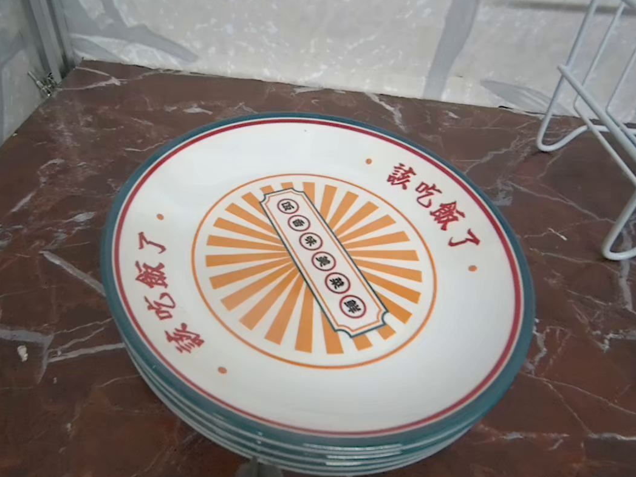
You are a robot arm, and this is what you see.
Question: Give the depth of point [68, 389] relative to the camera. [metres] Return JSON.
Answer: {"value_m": 0.169}

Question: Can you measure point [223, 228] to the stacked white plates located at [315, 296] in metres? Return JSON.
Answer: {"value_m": 0.062}

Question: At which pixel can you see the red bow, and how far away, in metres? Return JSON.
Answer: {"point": null, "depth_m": null}

